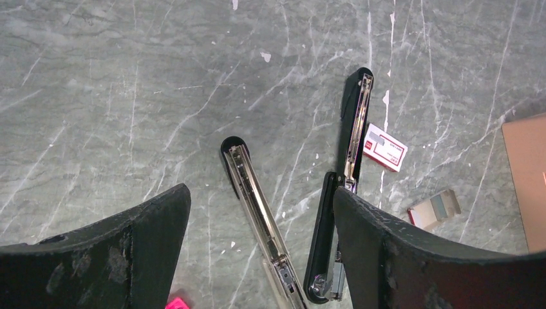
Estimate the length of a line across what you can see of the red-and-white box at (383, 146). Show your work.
Real size ≈ 4.1 cm
Edge pixels: (375, 161), (391, 136)
Size in the image = sqrt((391 - 375)^2 + (161 - 136)^2) = 30 px
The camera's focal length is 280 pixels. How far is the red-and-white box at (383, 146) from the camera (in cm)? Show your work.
Distance = focal length * real size / size in the image = 280 * 4.1 / 30 = 38.3 cm
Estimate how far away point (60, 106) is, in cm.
26.6
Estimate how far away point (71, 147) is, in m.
0.267
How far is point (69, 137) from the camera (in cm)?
26.7
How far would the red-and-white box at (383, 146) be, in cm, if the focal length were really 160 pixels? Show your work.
Distance = focal length * real size / size in the image = 160 * 4.1 / 30 = 21.9 cm
